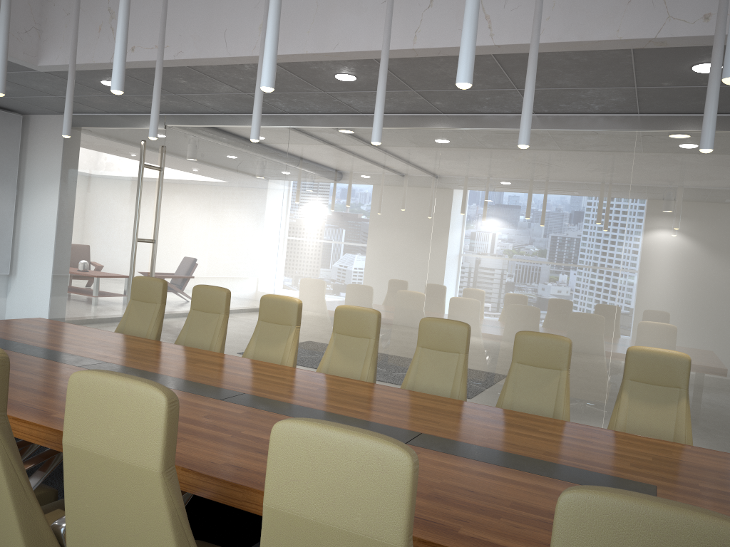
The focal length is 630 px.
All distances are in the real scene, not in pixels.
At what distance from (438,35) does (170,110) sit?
482cm

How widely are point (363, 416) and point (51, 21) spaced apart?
5513 millimetres

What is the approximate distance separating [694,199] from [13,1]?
6970mm

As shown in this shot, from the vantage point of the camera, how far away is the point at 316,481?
5.61 feet

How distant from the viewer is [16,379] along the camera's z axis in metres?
3.86

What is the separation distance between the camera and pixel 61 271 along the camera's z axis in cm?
954

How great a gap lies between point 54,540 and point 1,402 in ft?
2.01

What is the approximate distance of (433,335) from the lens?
17.1ft

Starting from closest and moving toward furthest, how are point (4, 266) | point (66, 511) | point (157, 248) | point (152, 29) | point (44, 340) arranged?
1. point (66, 511)
2. point (44, 340)
3. point (152, 29)
4. point (157, 248)
5. point (4, 266)

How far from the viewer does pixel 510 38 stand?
4580mm

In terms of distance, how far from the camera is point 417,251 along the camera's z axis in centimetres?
716

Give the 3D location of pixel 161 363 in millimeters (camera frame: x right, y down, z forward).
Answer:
(-1531, 679, 4757)

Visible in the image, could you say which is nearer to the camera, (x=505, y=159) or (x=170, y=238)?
(x=505, y=159)

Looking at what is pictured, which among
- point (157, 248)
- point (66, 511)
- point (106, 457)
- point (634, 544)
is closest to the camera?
point (634, 544)

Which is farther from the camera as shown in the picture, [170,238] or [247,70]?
[170,238]

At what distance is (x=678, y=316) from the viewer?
6.04 meters

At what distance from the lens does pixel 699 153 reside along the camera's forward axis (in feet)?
19.6

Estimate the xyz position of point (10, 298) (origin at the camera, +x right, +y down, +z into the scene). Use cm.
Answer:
(-564, 39, 1006)

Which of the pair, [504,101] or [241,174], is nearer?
[504,101]

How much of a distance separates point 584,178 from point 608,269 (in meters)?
0.96

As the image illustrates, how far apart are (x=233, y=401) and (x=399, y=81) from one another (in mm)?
3469

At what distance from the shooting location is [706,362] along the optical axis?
5939 millimetres

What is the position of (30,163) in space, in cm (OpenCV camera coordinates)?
(-524, -173, 990)
